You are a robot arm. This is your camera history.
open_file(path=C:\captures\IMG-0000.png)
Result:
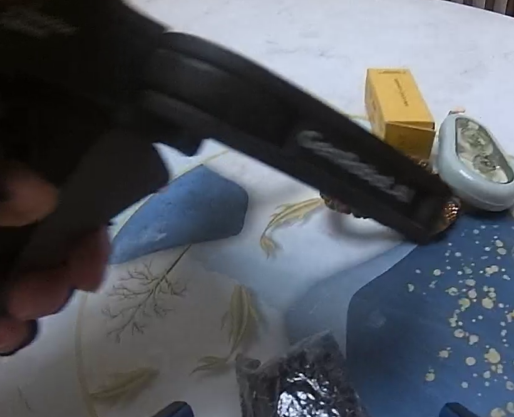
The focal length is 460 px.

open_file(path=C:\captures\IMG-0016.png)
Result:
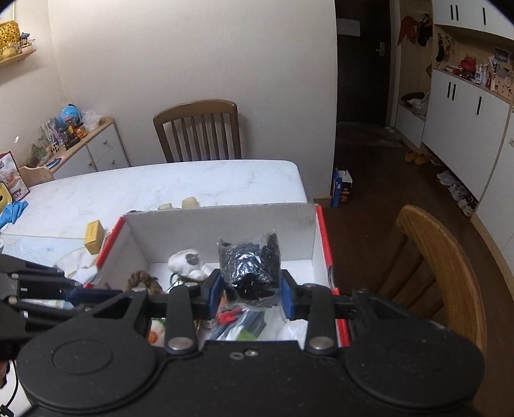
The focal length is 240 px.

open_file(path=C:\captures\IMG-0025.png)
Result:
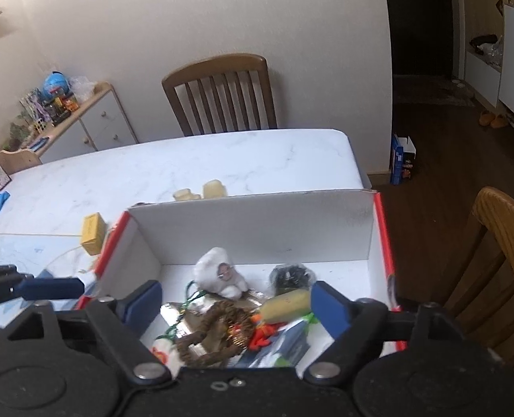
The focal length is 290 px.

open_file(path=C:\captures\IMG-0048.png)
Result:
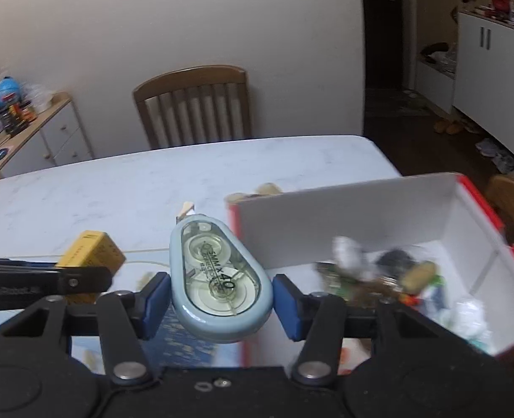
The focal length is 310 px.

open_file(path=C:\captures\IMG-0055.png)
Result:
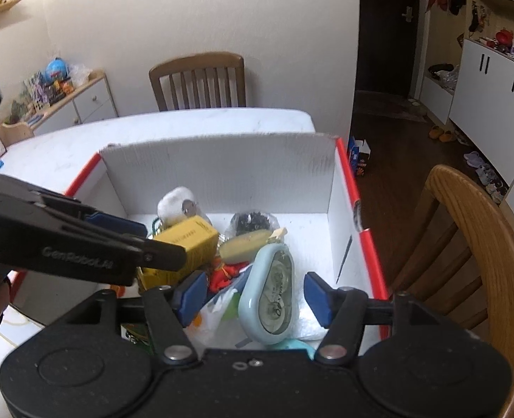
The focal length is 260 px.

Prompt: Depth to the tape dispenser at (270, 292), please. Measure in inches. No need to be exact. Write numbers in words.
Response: eight inches

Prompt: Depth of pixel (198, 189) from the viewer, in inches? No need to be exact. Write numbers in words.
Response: twelve inches

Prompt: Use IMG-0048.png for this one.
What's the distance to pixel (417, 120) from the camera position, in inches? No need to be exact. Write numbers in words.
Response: ninety-three inches

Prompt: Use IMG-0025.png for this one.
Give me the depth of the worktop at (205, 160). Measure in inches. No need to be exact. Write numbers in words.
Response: twenty-three inches

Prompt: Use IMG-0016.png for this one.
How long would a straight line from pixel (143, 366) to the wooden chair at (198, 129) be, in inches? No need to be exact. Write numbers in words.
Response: fifty-two inches

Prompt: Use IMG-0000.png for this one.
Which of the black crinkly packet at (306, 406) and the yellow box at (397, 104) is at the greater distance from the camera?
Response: the yellow box

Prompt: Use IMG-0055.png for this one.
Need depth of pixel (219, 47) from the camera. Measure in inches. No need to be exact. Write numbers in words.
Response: forty-one inches

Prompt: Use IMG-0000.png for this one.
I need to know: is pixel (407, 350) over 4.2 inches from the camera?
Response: yes

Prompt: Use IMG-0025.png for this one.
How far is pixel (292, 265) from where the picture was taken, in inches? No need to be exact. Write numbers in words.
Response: fourteen inches

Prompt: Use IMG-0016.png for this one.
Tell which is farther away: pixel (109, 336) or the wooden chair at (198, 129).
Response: the wooden chair at (198, 129)

